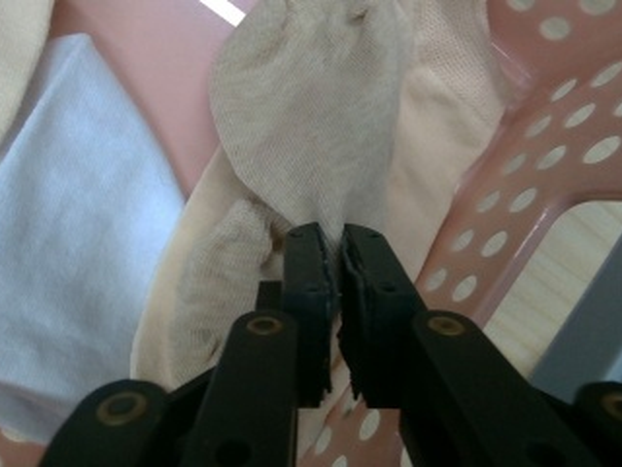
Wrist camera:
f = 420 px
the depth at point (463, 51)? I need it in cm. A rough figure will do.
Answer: 14 cm
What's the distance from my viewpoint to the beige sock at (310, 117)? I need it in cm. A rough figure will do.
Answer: 11 cm
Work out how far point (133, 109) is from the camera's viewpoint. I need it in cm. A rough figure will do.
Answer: 13 cm
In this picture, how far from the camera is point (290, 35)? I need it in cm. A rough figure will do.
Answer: 12 cm
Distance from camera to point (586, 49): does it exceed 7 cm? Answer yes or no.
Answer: Yes
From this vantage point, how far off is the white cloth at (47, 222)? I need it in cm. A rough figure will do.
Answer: 11 cm
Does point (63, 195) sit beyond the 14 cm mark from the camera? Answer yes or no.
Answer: No
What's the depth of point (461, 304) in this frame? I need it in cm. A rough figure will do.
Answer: 12 cm
